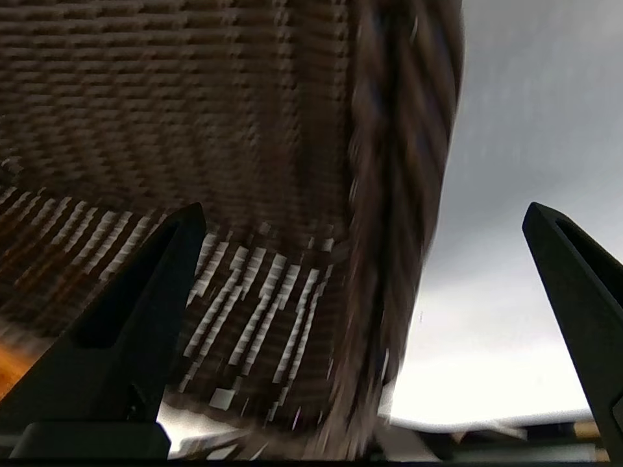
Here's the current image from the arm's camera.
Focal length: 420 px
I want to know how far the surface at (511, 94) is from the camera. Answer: 20.8 centimetres
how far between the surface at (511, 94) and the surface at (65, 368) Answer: 21.9 centimetres
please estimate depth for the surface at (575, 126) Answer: 20.7 centimetres
